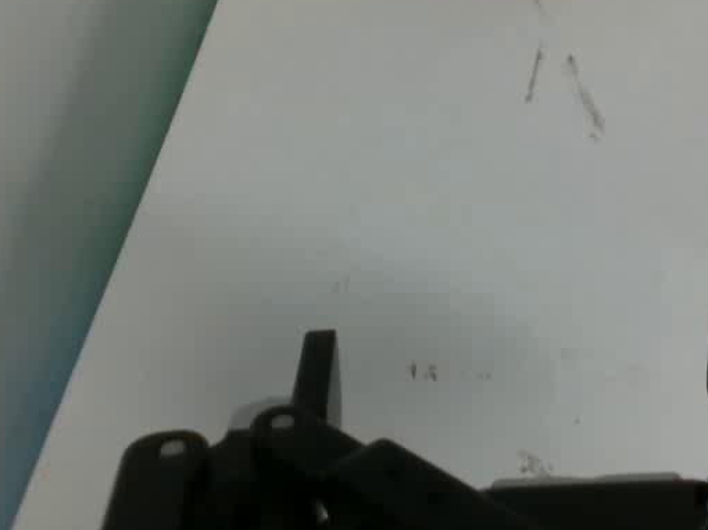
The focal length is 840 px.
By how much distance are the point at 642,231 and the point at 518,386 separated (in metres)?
0.093

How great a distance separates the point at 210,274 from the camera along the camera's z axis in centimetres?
44.1

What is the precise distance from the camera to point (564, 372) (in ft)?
1.282

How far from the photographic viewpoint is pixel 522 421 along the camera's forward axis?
39.3 centimetres

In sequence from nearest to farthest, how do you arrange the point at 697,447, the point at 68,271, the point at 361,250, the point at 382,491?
the point at 382,491, the point at 697,447, the point at 361,250, the point at 68,271

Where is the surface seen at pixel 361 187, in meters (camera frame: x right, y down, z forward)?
(0.004, -0.039, 0.426)

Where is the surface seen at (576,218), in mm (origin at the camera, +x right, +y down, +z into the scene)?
(106, -22, 397)

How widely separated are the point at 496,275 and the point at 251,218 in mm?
130

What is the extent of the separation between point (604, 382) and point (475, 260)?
8.2 cm

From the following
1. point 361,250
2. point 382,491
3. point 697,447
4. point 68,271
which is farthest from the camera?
point 68,271

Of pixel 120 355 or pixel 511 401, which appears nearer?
pixel 511 401

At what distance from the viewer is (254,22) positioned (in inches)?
17.86

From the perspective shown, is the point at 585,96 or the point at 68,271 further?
the point at 68,271

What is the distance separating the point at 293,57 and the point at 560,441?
0.237 m

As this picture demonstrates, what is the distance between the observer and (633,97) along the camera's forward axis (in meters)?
0.396

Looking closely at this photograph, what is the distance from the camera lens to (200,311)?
1.444ft

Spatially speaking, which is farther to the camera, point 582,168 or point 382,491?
point 582,168

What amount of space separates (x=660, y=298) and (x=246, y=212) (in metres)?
0.209

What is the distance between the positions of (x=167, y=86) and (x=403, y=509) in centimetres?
42.4

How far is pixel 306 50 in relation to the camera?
44.3 centimetres

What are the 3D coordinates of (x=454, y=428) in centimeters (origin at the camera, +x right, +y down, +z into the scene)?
(4.8, 7.8, 40.1)

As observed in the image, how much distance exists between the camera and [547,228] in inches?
15.74

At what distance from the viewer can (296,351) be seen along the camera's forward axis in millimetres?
425
